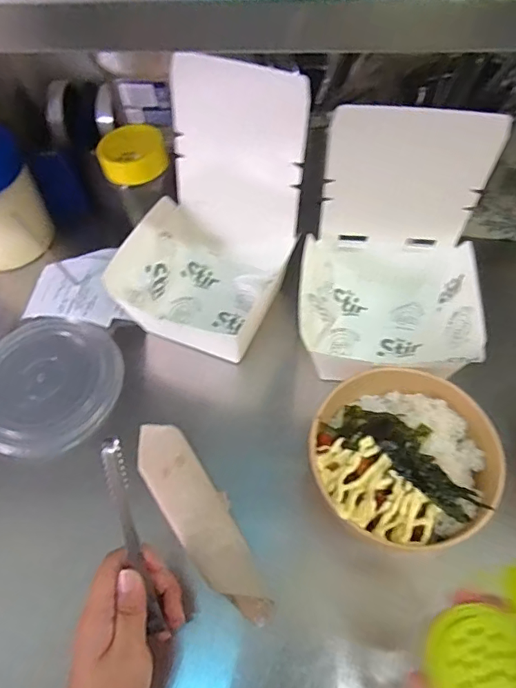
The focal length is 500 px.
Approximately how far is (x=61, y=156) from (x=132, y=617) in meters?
0.505

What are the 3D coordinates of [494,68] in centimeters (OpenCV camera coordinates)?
(24.5, -28.5, 51.3)

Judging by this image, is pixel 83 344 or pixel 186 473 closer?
pixel 186 473

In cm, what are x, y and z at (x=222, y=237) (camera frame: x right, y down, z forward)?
(-3.8, -11.3, 52.8)

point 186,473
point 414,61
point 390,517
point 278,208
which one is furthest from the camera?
point 414,61

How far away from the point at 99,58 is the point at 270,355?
0.325 metres

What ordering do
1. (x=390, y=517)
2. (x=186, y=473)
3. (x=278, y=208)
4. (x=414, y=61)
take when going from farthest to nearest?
(x=414, y=61), (x=278, y=208), (x=186, y=473), (x=390, y=517)

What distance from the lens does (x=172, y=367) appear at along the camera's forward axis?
0.493 metres

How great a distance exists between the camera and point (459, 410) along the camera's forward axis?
40.5 centimetres

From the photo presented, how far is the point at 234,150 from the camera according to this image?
1.517 feet

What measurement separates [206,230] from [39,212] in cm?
19.6

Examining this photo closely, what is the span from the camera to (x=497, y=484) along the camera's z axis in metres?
0.362

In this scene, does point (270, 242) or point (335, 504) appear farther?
point (270, 242)

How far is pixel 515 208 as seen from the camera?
58.0cm

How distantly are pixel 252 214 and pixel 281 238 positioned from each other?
39mm

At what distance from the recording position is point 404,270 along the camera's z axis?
50.6cm

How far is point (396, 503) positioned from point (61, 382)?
1.050 ft

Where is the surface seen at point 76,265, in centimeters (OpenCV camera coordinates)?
(-19.7, -8.5, 53.8)

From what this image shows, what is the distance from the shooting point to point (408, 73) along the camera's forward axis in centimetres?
52.9

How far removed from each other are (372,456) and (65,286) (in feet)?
1.178

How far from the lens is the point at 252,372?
0.525 m

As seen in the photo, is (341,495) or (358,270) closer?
(341,495)

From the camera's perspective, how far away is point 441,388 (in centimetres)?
41.8
